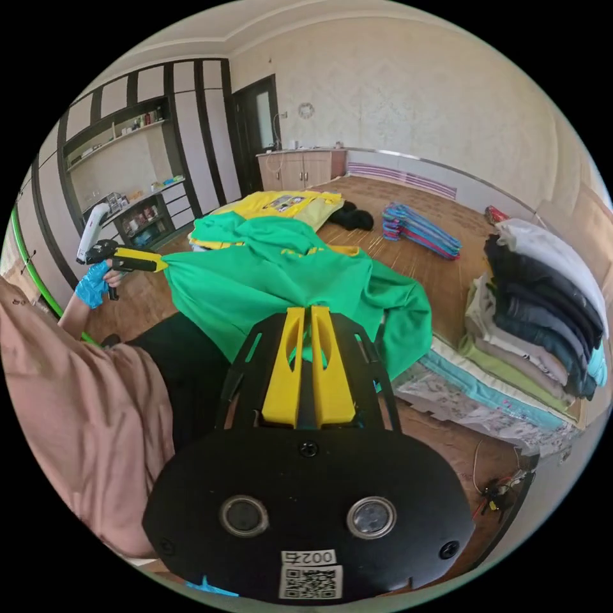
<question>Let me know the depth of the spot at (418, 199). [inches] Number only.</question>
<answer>47.4</answer>
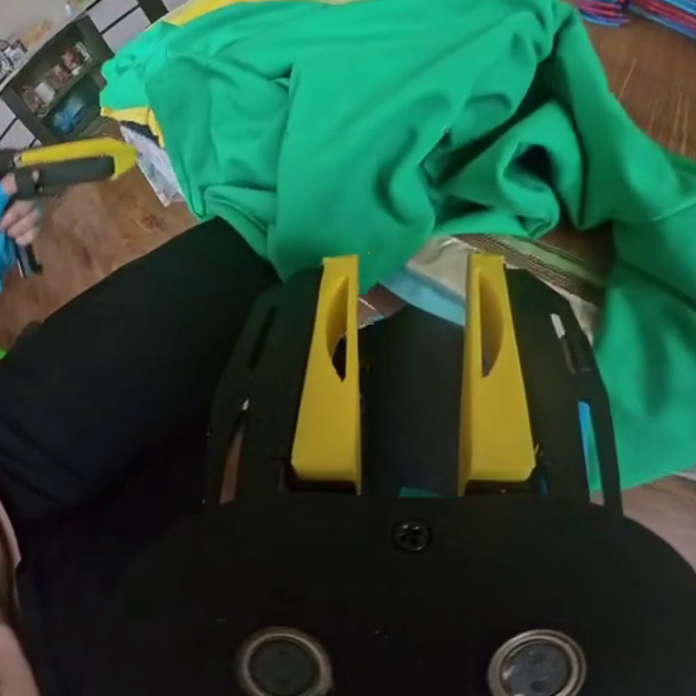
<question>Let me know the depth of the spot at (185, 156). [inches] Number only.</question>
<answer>11.9</answer>
